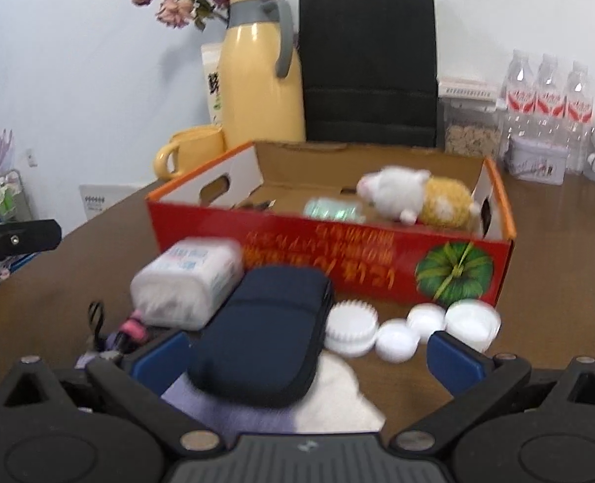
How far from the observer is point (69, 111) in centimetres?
107.9

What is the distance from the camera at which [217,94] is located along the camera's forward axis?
64.7 cm

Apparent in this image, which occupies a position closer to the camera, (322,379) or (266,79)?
(322,379)

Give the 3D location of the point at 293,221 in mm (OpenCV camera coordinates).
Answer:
(-3, -16, 283)

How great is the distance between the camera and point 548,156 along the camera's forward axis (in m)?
0.502

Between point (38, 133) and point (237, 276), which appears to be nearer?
point (237, 276)

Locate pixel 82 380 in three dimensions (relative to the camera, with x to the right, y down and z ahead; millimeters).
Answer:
(-55, 35, 77)

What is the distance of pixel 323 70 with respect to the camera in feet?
2.045

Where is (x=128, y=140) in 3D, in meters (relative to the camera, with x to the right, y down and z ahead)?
(-0.528, -0.314, 1.029)

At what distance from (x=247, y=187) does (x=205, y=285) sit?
0.282 meters

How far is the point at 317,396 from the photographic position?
0.203 m

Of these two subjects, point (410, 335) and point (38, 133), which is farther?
point (38, 133)

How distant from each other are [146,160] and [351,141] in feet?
2.217

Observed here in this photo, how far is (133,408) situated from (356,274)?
237 millimetres

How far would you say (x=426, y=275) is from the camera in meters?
0.263

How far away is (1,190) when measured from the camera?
1239 millimetres

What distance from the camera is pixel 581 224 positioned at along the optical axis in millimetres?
385

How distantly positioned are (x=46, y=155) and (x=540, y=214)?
164.3 cm

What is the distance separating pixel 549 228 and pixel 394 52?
38.3 cm

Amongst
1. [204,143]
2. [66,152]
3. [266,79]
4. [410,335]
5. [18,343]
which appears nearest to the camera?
[410,335]

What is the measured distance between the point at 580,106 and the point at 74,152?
150.8 centimetres

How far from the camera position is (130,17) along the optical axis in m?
0.824

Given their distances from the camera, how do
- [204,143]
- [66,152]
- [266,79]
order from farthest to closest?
[66,152]
[204,143]
[266,79]
